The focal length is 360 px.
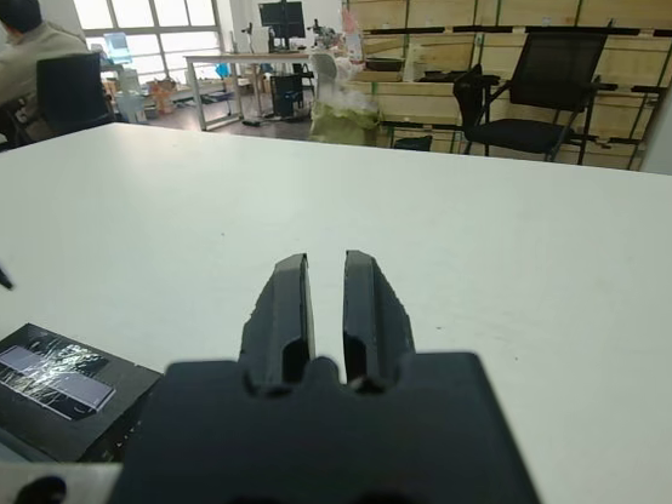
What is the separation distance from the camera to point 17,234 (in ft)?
1.267

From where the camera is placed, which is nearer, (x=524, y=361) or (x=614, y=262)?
(x=524, y=361)

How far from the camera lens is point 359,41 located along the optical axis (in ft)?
9.341

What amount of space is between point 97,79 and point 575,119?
2.682 m

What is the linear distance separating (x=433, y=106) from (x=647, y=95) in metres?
1.157

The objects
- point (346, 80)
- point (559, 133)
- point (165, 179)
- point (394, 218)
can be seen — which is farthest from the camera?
point (346, 80)

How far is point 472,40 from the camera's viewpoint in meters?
2.521

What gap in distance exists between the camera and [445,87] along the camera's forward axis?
2.395 metres

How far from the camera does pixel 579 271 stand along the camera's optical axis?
11.55 inches

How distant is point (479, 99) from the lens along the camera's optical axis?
6.925ft

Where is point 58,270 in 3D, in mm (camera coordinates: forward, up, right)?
(318, -17, -248)

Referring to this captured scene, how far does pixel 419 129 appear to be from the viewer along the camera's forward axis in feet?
8.432

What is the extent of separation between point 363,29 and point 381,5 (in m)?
0.204

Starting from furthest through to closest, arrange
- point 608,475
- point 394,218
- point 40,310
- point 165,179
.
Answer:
point 165,179
point 394,218
point 40,310
point 608,475

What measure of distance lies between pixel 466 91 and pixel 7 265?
7.179ft

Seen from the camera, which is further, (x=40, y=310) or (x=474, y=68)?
(x=474, y=68)

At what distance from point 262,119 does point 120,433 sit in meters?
4.501

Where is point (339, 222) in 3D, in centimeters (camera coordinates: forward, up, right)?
(38.7, 3.1, 0.3)

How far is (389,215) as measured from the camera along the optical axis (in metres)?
0.399

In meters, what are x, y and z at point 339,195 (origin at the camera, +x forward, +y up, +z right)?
(0.454, 0.070, 0.004)

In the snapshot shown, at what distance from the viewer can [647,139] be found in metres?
2.080

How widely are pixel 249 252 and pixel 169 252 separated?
0.077 m

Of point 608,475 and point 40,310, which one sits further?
point 40,310
